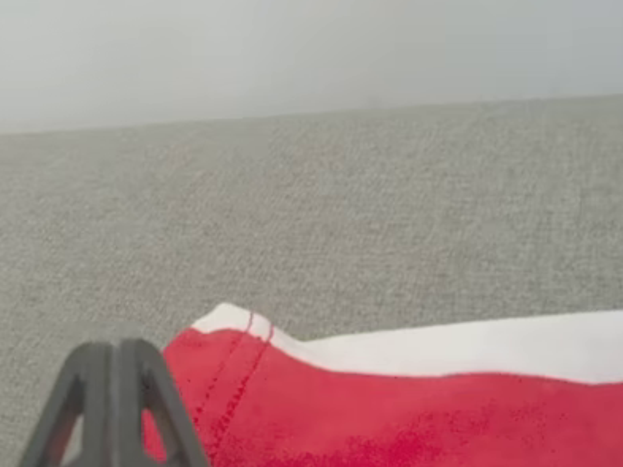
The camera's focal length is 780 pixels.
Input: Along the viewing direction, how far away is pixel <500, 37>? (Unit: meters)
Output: around 0.494 meters
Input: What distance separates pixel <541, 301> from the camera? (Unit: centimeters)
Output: around 21.5 centimeters
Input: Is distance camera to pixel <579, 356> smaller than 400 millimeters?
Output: yes
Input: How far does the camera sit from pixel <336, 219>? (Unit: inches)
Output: around 10.7 inches
